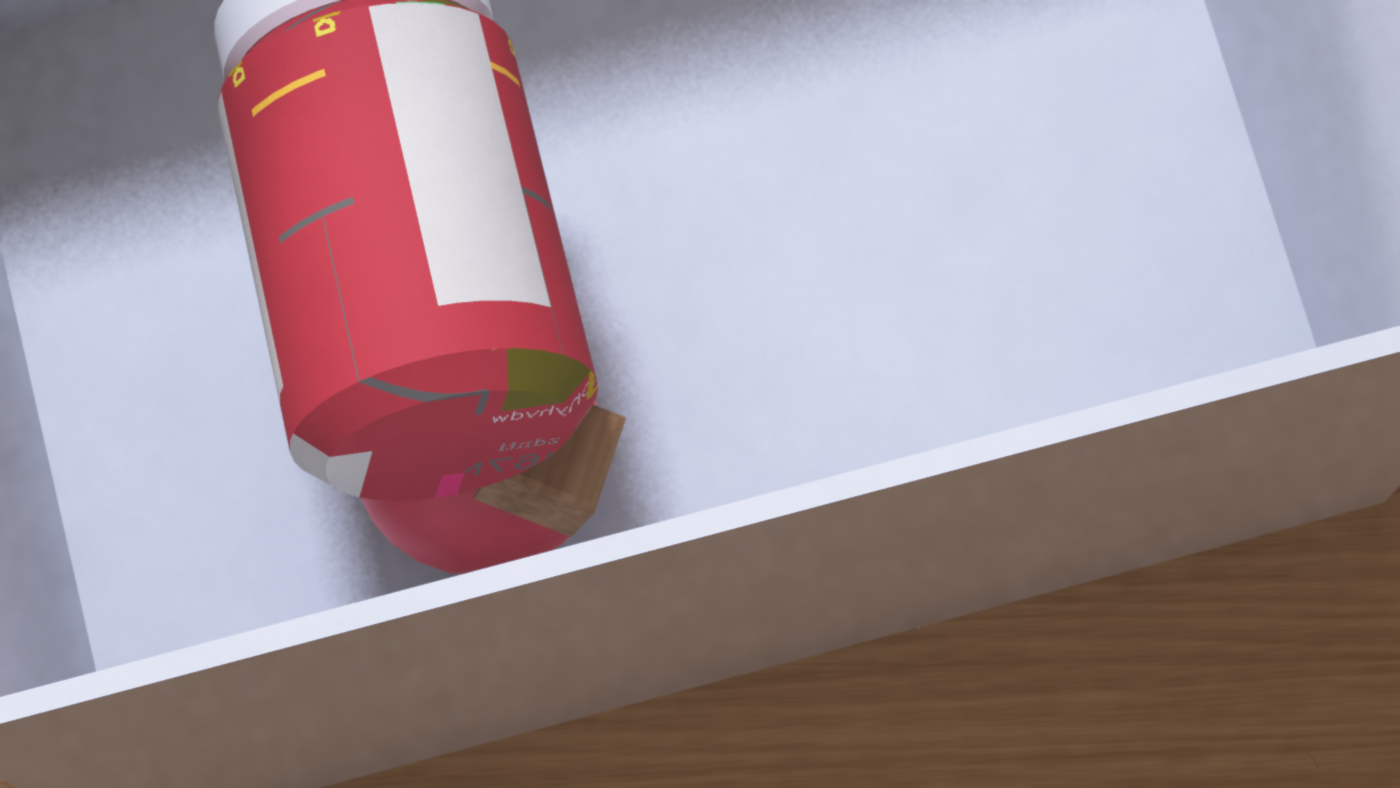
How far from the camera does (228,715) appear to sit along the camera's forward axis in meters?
0.625

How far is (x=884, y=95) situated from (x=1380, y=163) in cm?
14.8

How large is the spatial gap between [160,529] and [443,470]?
0.124 meters

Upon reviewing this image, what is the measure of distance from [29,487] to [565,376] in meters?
0.151

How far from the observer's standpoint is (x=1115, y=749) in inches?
29.16

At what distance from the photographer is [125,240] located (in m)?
0.770

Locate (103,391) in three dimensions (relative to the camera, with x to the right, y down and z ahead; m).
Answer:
(-0.139, -0.001, 0.761)

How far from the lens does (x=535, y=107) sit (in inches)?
30.56

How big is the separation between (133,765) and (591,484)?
0.109 metres

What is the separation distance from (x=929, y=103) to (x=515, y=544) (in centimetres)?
15.3

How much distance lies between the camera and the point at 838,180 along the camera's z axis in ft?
2.528

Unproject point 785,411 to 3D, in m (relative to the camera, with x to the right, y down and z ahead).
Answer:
(0.020, 0.004, 0.758)

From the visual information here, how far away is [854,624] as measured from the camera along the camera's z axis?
0.720m

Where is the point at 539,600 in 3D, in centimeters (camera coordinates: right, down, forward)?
(-2.9, 3.8, 59.7)

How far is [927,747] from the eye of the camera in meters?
0.741

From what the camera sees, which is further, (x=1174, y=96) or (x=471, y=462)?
(x=1174, y=96)

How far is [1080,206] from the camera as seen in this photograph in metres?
0.768

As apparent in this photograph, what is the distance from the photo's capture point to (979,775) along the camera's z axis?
740 mm

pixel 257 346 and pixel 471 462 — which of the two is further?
pixel 257 346

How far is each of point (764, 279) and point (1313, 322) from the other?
128 millimetres

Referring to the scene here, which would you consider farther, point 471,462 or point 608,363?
point 608,363
